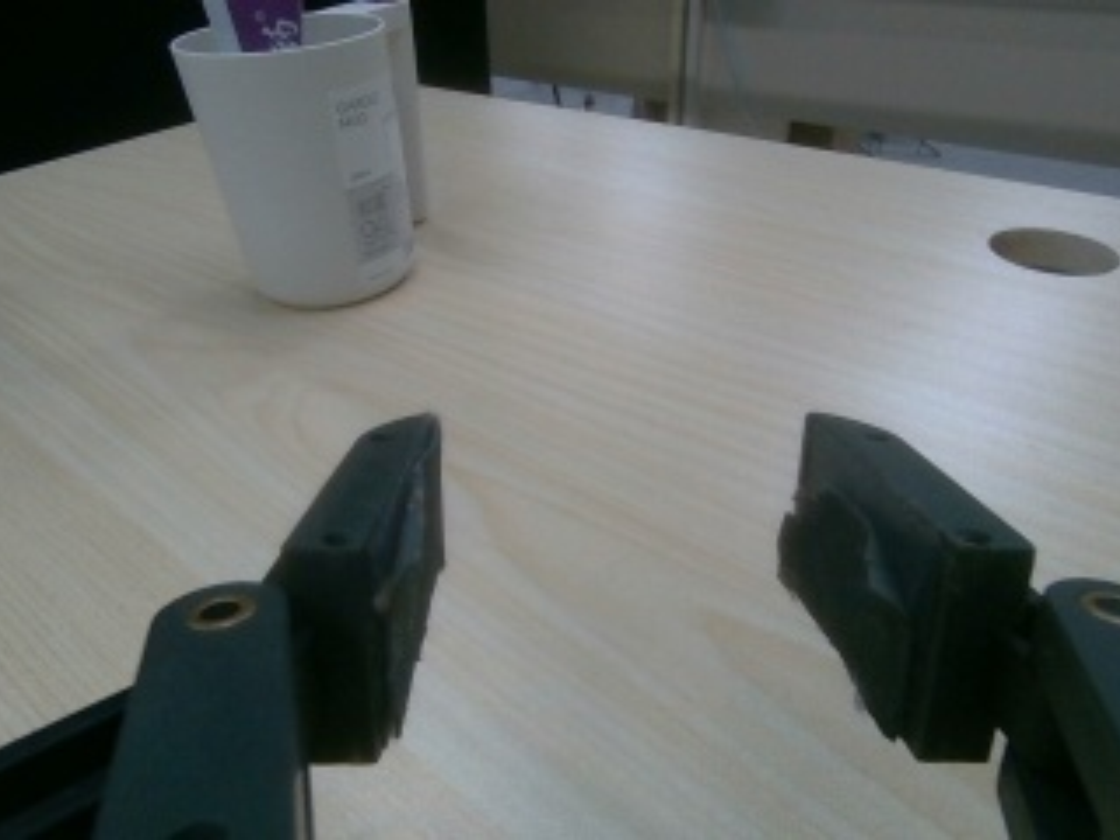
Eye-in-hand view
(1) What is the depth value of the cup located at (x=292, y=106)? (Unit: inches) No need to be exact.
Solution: 10 in.
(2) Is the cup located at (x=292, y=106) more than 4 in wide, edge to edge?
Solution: No.
